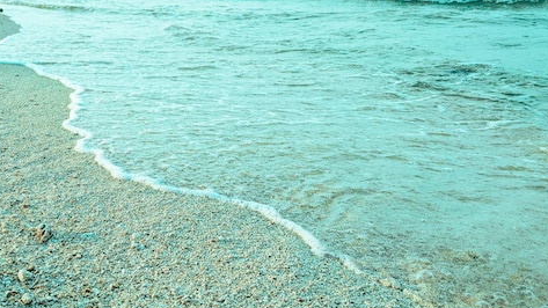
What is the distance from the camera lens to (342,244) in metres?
3.31

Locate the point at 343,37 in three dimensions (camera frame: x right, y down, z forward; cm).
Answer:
(127, -214, 1013)

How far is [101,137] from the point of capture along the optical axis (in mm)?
4846

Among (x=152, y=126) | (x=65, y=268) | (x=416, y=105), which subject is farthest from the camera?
(x=416, y=105)

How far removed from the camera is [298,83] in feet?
22.7

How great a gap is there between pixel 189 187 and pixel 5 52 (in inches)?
226

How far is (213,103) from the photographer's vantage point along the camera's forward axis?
5.94 meters

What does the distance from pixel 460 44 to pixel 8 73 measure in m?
7.21

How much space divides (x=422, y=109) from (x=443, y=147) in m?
1.16

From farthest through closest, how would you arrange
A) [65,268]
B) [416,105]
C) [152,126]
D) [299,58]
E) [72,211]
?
[299,58] → [416,105] → [152,126] → [72,211] → [65,268]

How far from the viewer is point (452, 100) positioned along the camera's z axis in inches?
249

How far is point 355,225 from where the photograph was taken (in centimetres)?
353

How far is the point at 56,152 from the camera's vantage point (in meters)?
4.41

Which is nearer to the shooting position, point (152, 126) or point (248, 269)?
point (248, 269)

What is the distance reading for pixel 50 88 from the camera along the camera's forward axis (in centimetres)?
636

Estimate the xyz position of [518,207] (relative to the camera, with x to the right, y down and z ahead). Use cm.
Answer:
(167, 37, 381)

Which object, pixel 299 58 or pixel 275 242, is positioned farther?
pixel 299 58

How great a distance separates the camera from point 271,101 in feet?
20.0

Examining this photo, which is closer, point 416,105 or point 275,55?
point 416,105

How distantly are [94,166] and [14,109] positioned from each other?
71.2 inches

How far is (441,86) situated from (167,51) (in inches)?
165

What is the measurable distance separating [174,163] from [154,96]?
199 centimetres

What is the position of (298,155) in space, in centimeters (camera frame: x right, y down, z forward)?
(20, 1, 460)
